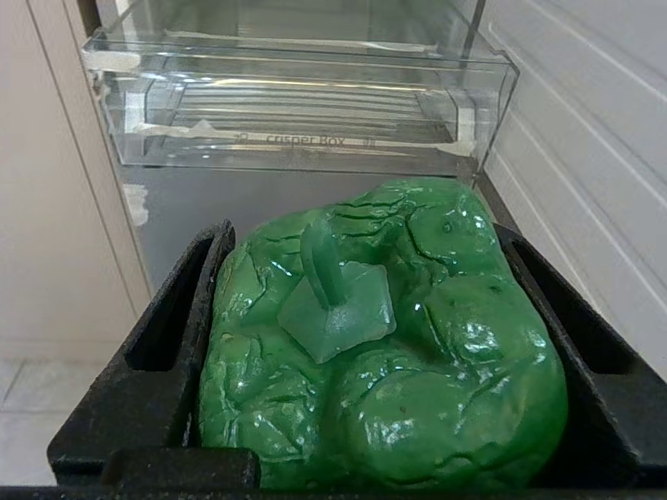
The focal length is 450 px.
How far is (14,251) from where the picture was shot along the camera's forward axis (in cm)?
92.5

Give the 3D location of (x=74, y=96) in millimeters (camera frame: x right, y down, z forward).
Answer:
(-422, -250, 723)

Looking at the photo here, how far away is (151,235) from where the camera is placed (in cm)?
81.6

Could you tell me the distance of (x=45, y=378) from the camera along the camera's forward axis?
3.815 feet

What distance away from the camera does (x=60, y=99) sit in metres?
0.72

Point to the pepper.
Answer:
(385,348)

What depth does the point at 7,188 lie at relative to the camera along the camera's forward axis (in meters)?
0.82

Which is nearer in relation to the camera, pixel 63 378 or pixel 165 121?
pixel 165 121

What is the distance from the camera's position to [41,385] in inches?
45.10

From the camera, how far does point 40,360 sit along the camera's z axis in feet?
3.86

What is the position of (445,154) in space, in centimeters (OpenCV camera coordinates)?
(13.9, -11.9, 56.3)

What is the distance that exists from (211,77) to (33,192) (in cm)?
59.4

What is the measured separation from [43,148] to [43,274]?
331mm

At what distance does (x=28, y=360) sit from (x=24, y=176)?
24.10 inches

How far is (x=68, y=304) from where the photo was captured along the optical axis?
3.415ft

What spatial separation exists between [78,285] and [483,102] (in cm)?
92.5

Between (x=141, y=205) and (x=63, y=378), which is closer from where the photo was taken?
(x=141, y=205)
